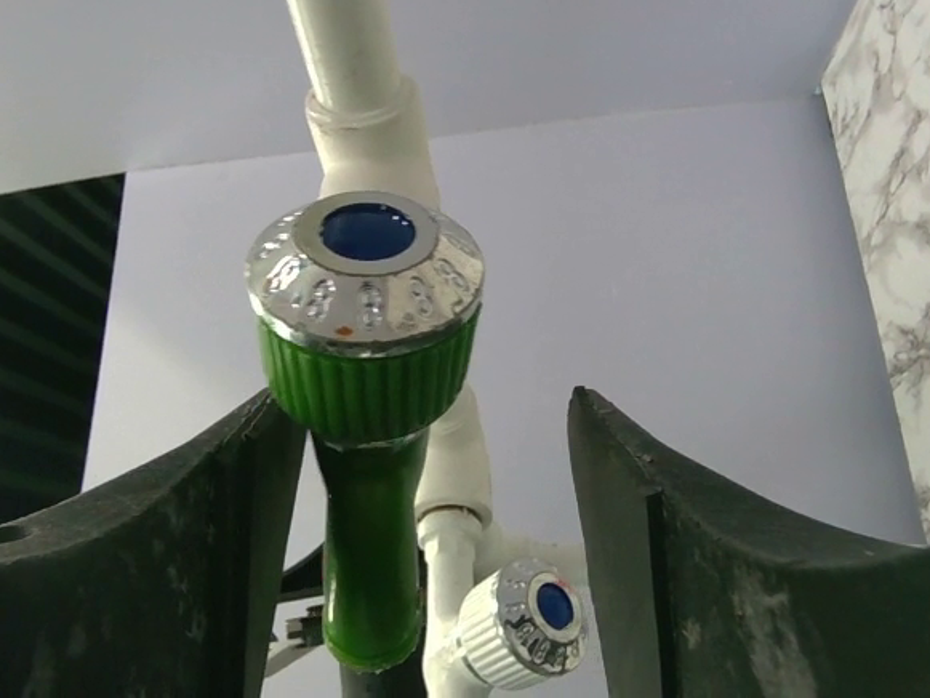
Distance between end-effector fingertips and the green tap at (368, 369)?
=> 5.0 centimeters.
